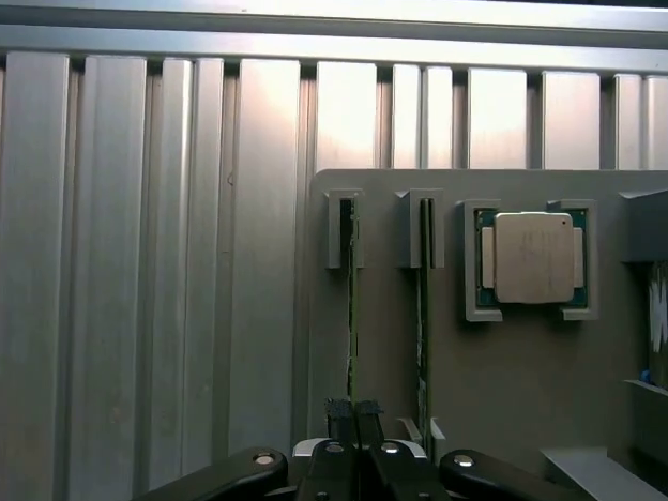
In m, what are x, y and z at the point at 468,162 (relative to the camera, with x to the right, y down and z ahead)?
(0.070, -0.046, 0.219)

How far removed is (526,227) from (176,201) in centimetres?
17.2

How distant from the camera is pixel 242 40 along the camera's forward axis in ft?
0.719

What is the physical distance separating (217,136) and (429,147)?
11.0cm

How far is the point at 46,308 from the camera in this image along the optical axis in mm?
210

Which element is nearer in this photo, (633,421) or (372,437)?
(372,437)

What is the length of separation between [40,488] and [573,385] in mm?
273

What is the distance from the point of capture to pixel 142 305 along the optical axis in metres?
0.212

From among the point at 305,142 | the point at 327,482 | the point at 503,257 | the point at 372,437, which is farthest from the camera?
the point at 305,142

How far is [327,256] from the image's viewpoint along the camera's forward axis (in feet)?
0.694

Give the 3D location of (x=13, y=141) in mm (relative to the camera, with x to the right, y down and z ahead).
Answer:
(-164, -56, 213)

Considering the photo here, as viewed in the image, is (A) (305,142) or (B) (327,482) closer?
(B) (327,482)

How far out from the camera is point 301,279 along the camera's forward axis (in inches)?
8.44

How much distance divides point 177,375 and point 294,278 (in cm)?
7.7

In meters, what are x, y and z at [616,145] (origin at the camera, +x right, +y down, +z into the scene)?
(0.150, -0.056, 0.223)

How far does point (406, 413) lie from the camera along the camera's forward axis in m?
0.206

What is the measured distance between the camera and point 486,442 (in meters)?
0.207

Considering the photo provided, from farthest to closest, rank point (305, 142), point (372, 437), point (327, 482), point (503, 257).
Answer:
point (305, 142)
point (503, 257)
point (372, 437)
point (327, 482)

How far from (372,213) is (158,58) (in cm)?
13.7

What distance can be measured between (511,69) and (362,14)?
0.277 ft

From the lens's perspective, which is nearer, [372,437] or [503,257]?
[372,437]

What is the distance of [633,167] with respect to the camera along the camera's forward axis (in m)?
0.223

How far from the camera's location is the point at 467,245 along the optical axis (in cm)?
20.1
